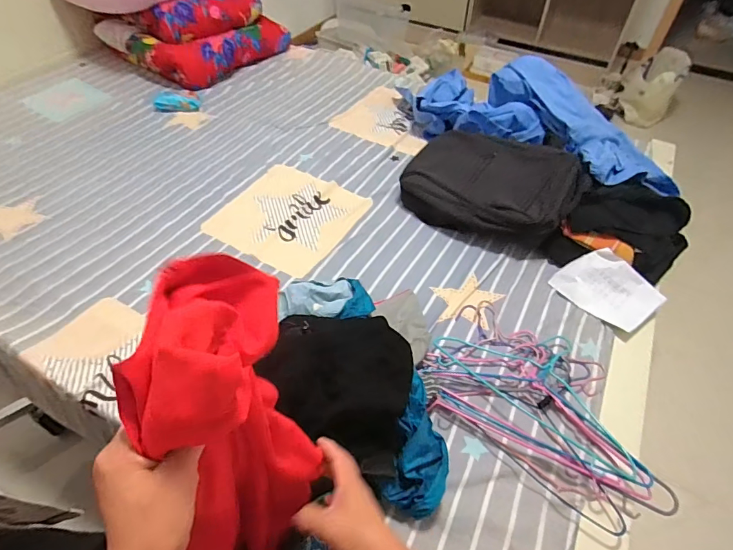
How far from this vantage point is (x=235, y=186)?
4.016 feet

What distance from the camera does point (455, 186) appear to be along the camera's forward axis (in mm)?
1090

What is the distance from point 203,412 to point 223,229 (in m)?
0.901

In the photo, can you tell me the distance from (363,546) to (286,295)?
1.675 feet

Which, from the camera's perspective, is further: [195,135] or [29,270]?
[195,135]

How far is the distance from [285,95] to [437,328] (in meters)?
1.092

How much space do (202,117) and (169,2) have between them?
0.387 metres

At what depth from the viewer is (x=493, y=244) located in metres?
1.057

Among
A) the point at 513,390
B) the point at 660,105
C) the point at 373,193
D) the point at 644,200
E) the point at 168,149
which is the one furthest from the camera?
the point at 660,105

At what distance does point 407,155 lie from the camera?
1.321 meters

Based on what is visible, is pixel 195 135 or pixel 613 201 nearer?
pixel 613 201

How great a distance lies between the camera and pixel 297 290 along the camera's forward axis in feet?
2.706

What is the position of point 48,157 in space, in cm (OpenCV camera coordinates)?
(-92.3, -34.0, 130.5)

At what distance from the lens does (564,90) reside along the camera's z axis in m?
1.276

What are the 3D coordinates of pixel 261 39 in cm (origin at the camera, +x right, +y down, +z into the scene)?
(-39.5, -89.5, 167.3)

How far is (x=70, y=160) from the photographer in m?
1.292

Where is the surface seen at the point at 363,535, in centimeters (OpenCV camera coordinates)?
(-0.2, 24.4, 38.6)

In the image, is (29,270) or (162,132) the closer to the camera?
(29,270)

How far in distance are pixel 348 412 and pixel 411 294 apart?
0.381 meters

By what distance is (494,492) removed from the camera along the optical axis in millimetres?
670

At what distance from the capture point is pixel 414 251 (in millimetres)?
1047

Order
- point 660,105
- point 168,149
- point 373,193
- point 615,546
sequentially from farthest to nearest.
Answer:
point 660,105 → point 168,149 → point 373,193 → point 615,546

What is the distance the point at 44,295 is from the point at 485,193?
104.6cm
